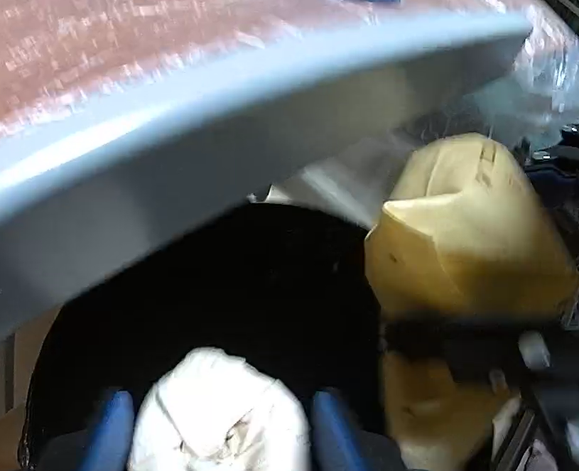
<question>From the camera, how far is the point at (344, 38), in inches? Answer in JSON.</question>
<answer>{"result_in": 4}</answer>
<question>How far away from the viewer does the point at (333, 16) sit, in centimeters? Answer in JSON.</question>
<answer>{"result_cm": 14}</answer>
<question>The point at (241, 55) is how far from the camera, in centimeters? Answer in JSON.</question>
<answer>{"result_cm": 8}</answer>
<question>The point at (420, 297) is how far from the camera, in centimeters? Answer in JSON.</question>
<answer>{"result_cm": 12}</answer>
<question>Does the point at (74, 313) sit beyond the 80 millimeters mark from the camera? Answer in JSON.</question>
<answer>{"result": true}</answer>
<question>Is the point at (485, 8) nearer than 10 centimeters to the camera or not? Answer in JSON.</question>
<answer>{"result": false}</answer>
